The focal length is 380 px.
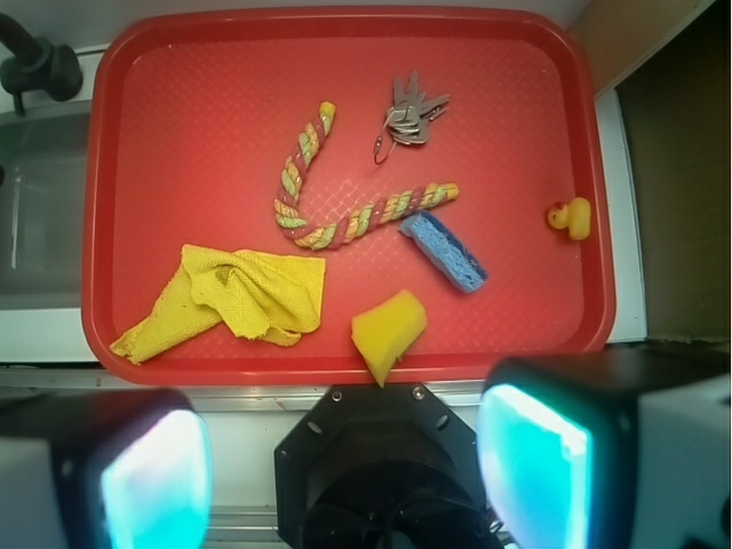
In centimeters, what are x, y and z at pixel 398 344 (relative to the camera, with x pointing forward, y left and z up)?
(25.9, -3.5, -4.4)

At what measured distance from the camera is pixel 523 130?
0.31 metres

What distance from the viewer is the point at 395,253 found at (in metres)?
0.30

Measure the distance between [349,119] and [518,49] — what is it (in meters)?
0.16

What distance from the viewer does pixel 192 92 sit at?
0.31 m

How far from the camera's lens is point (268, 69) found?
0.31m

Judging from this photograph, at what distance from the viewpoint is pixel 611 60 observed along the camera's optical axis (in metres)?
0.27

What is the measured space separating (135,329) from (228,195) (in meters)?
0.13

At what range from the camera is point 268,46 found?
31.0 centimetres

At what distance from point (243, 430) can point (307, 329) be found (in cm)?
9.5

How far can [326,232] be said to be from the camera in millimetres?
285

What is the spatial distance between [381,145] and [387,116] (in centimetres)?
2.4

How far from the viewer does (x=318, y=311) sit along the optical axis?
0.28 meters

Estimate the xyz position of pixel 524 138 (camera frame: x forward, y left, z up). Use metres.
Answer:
(0.305, -0.146, 0.117)

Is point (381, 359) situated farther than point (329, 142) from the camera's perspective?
No

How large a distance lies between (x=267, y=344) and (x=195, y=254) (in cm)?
8.7

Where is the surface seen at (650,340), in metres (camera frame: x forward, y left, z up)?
(0.303, -0.257, -0.051)

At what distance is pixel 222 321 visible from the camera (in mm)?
290

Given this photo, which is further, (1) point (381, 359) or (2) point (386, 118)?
(2) point (386, 118)

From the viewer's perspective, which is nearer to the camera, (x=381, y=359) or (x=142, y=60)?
(x=381, y=359)

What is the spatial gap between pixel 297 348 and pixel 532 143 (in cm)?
25.3
